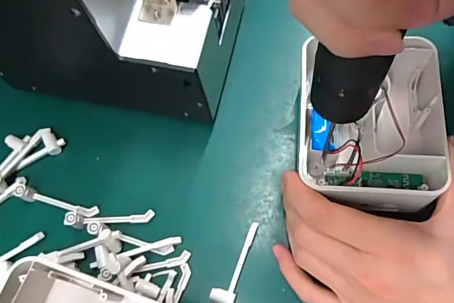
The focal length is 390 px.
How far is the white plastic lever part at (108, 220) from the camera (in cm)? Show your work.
Endpoints: (63, 220), (153, 218)
True size: about 7.0 cm
Size in pixels = sqrt((153 - 63)^2 + (220 - 218)^2) = 90 px
Depth = focal length * true size / size in pixels = 390 * 7.0 / 90 = 30.3 cm
